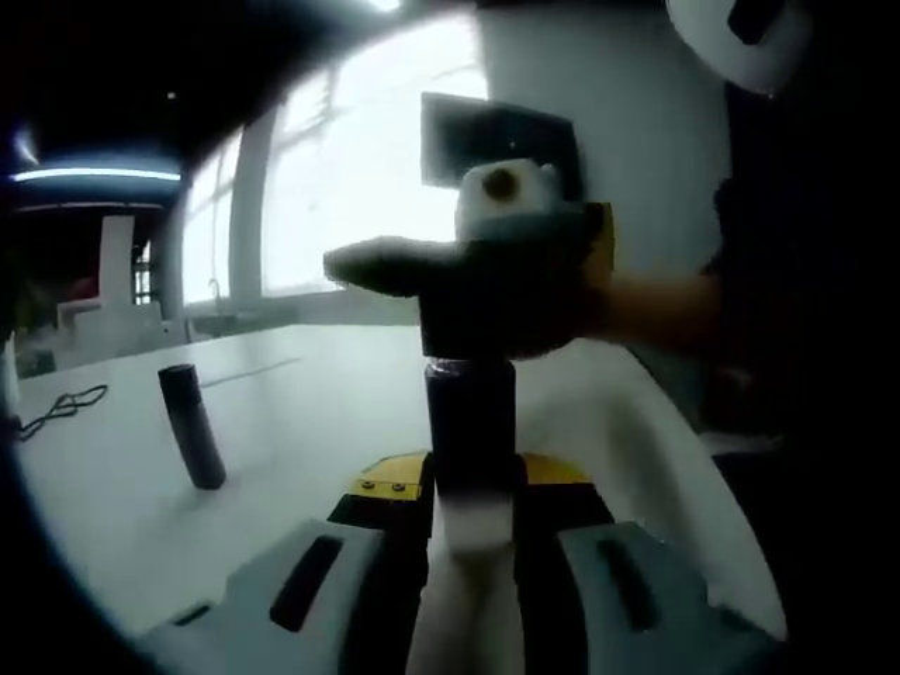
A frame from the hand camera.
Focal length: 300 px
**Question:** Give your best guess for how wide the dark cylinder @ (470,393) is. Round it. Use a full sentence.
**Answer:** The dark cylinder @ (470,393) has a width of 0.03 metres.

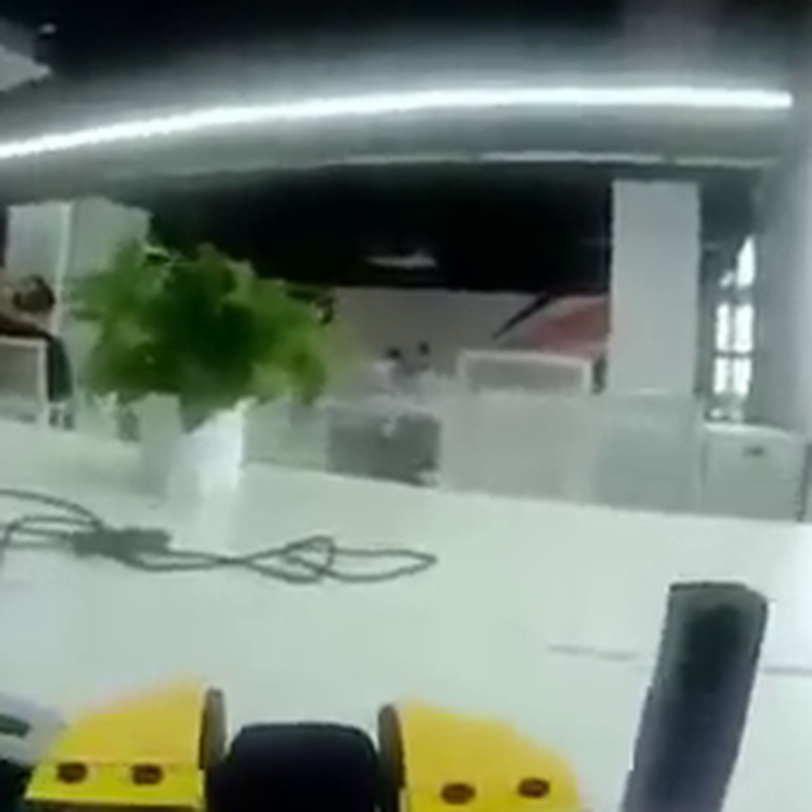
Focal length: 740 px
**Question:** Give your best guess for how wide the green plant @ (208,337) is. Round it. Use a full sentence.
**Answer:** The green plant @ (208,337) has a width of 0.22 metres.

